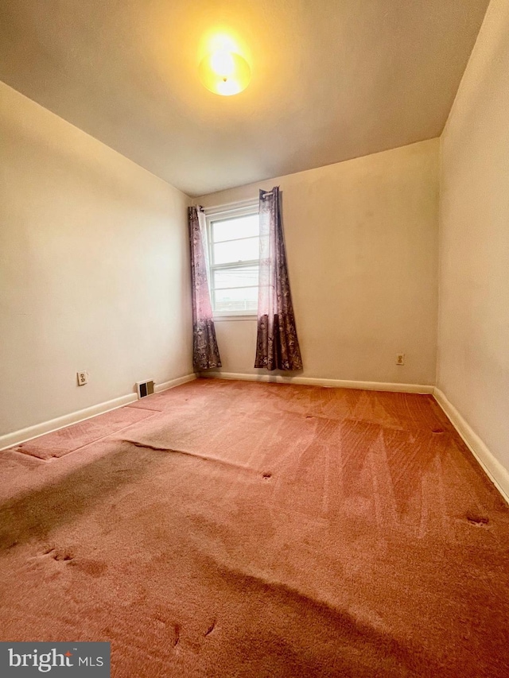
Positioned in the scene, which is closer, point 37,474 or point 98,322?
point 37,474

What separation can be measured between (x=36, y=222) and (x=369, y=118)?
268 centimetres

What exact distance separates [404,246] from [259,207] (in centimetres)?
160

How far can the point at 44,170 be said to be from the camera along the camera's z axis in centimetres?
183

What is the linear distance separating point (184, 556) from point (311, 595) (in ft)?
1.38

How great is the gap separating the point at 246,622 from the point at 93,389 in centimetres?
206

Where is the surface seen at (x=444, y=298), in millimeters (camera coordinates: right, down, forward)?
(1616, -344, 2121)

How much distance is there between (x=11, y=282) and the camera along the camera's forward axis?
166cm

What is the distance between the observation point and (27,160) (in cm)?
174

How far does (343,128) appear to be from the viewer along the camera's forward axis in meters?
2.12

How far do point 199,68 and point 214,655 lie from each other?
2.59m

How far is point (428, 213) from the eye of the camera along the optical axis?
7.66ft

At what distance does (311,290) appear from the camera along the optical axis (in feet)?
9.28

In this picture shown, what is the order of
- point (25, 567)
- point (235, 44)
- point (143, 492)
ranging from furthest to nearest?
point (235, 44)
point (143, 492)
point (25, 567)

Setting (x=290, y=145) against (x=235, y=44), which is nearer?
(x=235, y=44)

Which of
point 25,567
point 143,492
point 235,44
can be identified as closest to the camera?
point 25,567

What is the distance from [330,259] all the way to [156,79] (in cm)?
201

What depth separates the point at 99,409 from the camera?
7.14 feet

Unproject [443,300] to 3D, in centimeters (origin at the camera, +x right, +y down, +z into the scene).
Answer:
(165, -34, 218)

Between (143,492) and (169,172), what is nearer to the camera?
(143,492)

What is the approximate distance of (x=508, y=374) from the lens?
3.59ft

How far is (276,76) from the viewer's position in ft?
5.38

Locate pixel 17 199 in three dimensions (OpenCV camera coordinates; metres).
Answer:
(-1.60, -0.95, 1.70)
